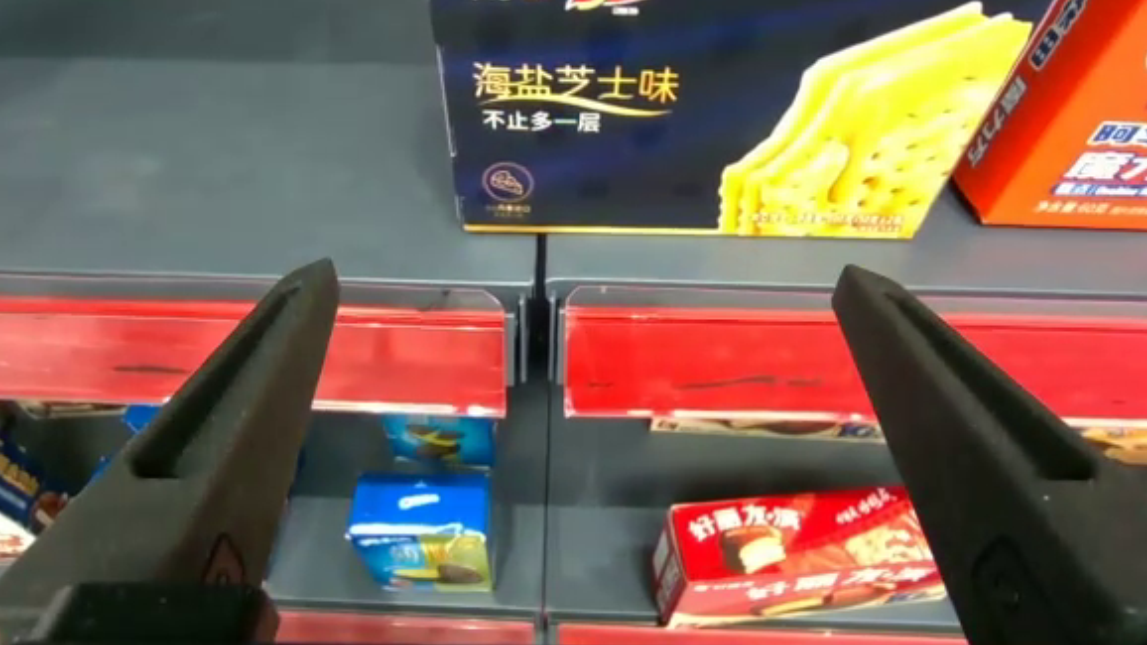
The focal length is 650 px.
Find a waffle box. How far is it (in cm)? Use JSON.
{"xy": [731, 92], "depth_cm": 18.4}
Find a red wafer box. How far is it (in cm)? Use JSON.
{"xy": [761, 558], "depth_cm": 43.5}
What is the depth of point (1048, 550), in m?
0.07
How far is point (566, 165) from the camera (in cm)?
20.6
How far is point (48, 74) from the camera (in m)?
0.29
